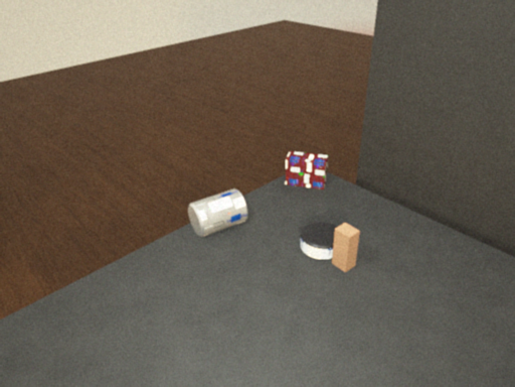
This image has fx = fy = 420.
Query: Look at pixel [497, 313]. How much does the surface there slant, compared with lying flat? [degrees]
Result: 0°
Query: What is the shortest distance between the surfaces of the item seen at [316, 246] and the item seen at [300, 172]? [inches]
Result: 7.0 in
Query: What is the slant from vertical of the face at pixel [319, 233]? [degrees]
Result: 90°
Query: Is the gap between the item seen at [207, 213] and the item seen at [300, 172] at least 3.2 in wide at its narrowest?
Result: Yep
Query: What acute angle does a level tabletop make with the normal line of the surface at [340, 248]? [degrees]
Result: 0°
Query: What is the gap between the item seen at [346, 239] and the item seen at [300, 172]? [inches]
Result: 9.8 in
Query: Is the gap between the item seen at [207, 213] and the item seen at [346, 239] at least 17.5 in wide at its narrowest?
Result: Nope
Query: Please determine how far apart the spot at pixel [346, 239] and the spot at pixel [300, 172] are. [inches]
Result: 12.3 in
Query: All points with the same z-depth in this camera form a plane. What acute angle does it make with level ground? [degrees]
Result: 57°
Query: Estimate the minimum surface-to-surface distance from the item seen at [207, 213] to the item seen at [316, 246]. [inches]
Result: 4.9 in
